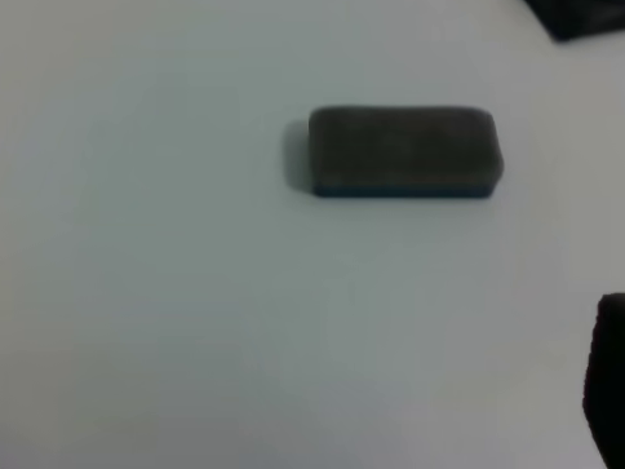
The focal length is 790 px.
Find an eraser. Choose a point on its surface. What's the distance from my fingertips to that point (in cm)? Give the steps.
Where the fingertips would meet: at (266, 361), depth ~ 12.0 cm
Eraser: at (407, 151), depth ~ 46.2 cm
Ahead = object depth - fingertip depth = 46.2 - 12.0 = 34.2 cm
Right of the fingertips ~ 9.3 cm
Down from the fingertips ~ -4.4 cm
Distance = sqrt(ahead**2 + right**2 + down**2) = sqrt(34.2**2 + 9.3**2 + (-4.4)**2) = 35.7 cm
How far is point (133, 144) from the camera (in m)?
0.500
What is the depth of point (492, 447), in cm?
38.4
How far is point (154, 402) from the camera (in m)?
0.400
